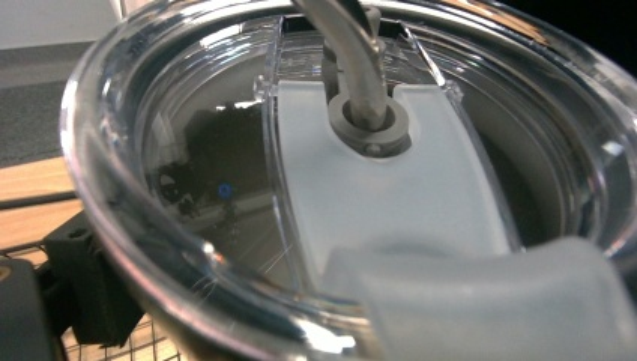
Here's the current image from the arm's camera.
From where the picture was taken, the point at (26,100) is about 116 centimetres away.
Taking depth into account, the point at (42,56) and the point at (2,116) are 35 centimetres apart.
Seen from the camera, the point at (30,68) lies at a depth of 125 centimetres.
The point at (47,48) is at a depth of 133 centimetres.
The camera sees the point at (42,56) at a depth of 130 centimetres.
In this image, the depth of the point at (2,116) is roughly 110 centimetres.
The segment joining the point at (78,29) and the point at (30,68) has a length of 23 centimetres.
